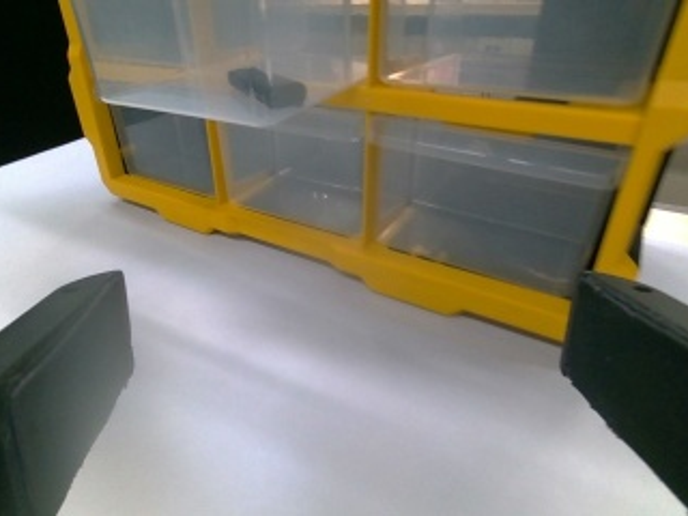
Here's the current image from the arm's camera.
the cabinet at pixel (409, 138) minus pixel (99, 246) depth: -4.0 inches
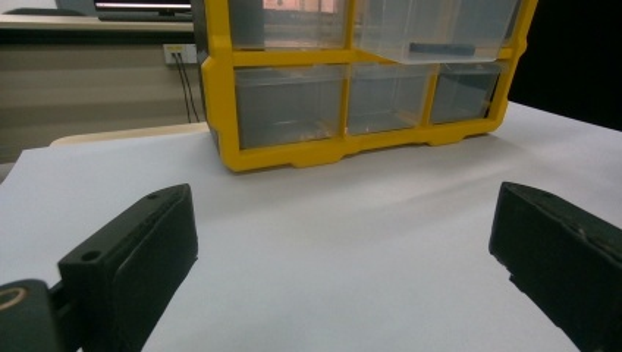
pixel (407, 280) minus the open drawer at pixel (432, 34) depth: -2.6 inches
